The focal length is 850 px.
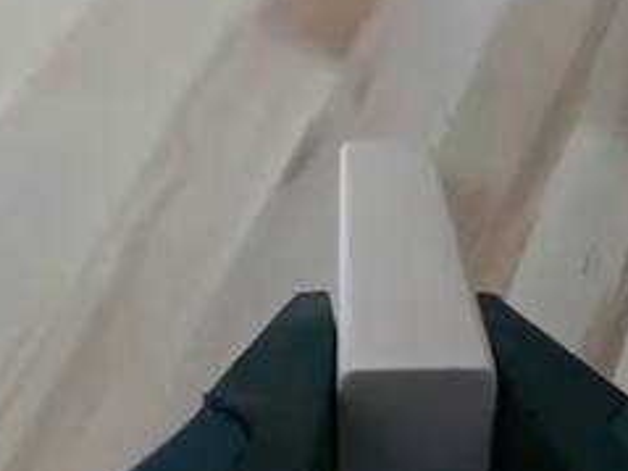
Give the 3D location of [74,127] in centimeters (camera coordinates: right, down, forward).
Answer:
(-8.1, -3.7, 28.8)

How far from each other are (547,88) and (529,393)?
0.900 ft

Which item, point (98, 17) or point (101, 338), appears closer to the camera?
point (101, 338)

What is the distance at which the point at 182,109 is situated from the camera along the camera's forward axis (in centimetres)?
29.8

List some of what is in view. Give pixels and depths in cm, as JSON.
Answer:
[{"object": "plain tan block", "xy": [408, 356], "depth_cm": 8.1}]

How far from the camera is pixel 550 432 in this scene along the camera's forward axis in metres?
0.071

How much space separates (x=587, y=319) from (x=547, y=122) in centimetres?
7.8

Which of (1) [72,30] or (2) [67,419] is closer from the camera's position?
(2) [67,419]

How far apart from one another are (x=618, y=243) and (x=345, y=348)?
25.5 centimetres

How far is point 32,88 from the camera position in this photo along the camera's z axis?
0.290 m

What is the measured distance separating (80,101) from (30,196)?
3.8 cm

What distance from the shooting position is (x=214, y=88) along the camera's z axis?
0.995 feet

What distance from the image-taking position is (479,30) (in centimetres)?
33.6

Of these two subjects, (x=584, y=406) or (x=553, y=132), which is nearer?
(x=584, y=406)

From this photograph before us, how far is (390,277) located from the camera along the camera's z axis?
0.313 feet

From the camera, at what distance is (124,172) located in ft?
0.937

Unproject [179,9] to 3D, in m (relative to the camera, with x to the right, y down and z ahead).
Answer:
(-0.050, -0.084, 0.313)

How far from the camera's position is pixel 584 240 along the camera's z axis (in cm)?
31.1
